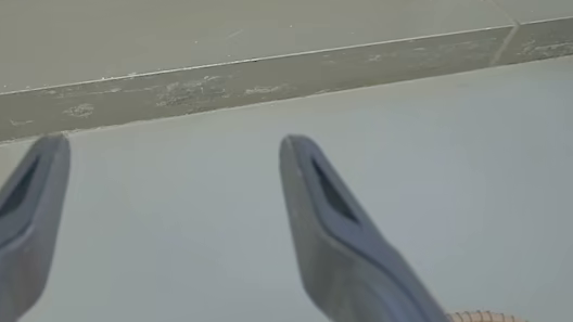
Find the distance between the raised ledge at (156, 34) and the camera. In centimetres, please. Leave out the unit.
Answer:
62.3
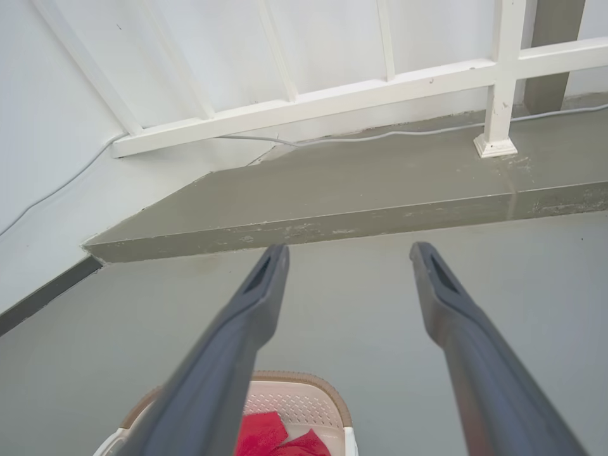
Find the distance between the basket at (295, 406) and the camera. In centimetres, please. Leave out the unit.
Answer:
40.8
